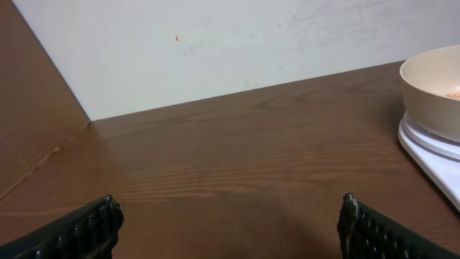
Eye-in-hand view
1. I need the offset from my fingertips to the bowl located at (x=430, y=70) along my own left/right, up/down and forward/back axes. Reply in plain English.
To bring the fingertips to the bowl, the gripper must move 27.3 centimeters right, 0.5 centimeters up and 25.2 centimeters forward.
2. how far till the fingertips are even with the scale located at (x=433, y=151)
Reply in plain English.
The approach depth from the fingertips to the scale is about 16.0 centimeters.
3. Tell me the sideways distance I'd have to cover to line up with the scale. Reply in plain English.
To line the gripper up with the scale, it needs to move 23.5 centimeters right.
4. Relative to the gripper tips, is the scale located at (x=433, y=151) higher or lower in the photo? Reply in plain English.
The scale located at (x=433, y=151) is higher in the photo.
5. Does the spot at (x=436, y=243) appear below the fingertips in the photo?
Yes.
